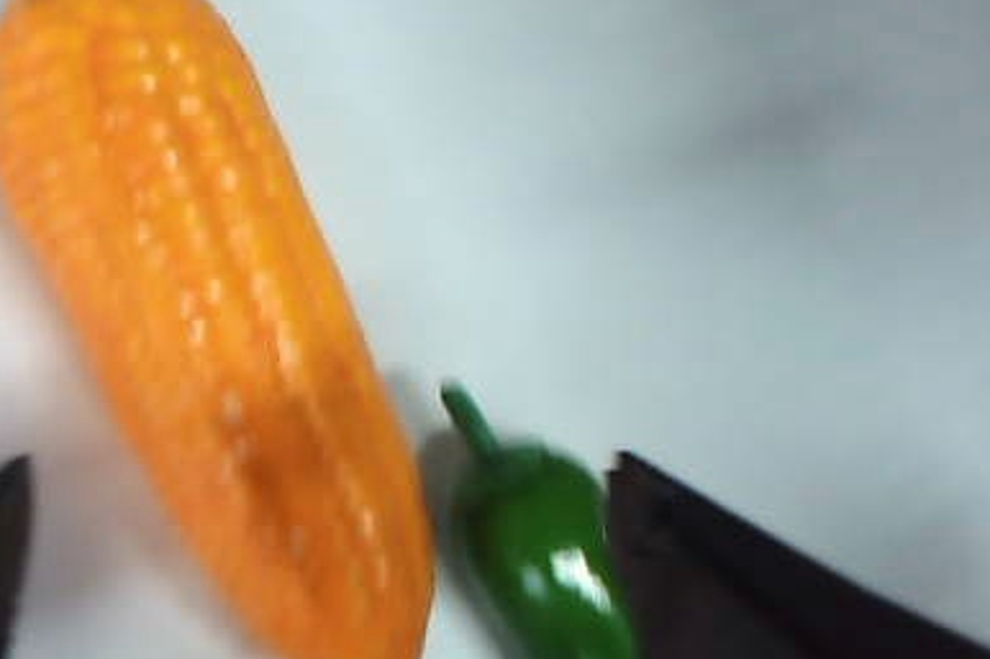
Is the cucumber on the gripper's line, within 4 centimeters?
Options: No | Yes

No

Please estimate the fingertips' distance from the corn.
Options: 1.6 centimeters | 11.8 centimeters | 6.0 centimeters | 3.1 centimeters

6.0 centimeters

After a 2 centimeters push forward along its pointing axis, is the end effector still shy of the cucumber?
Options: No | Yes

Yes

